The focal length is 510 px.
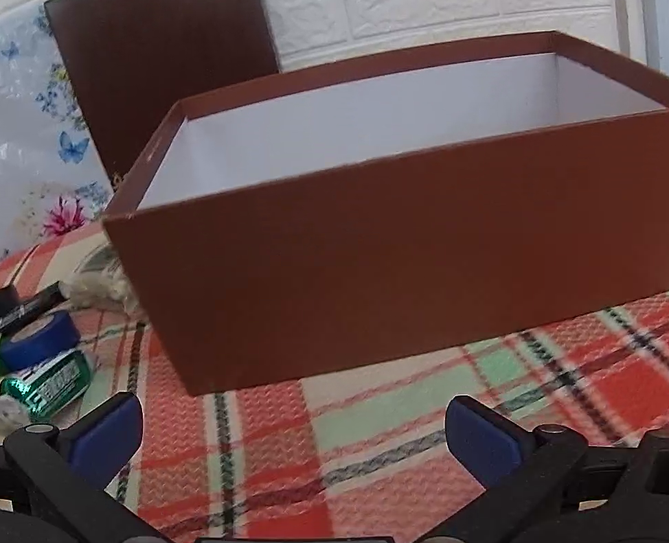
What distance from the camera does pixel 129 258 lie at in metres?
0.19

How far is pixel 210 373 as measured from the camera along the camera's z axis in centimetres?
23.2

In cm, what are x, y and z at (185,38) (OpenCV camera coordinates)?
(-14.1, -22.7, 44.5)

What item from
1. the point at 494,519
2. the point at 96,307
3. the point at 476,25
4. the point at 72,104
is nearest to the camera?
the point at 494,519

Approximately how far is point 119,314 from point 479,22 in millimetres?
492

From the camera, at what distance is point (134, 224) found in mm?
181

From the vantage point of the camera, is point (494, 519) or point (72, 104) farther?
point (72, 104)

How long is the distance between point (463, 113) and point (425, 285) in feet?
0.62

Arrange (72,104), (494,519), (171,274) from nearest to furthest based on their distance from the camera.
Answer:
(494,519) → (171,274) → (72,104)

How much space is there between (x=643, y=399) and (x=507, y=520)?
155 millimetres

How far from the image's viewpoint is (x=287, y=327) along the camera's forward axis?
218 mm

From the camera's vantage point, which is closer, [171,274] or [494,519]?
[494,519]

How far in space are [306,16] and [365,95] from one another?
211mm

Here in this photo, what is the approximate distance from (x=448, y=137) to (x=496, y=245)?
0.18 metres

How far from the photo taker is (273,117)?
0.34m

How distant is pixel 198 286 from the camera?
0.20 m

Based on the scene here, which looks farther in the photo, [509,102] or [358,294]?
[509,102]

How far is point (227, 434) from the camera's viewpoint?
0.22 meters

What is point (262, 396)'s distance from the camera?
0.772ft

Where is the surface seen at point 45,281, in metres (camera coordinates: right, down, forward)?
(-0.244, 0.008, 0.384)

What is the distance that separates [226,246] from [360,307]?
0.06m

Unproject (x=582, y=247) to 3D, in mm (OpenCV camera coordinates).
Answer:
(111, -11, 209)

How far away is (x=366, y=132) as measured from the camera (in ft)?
1.15
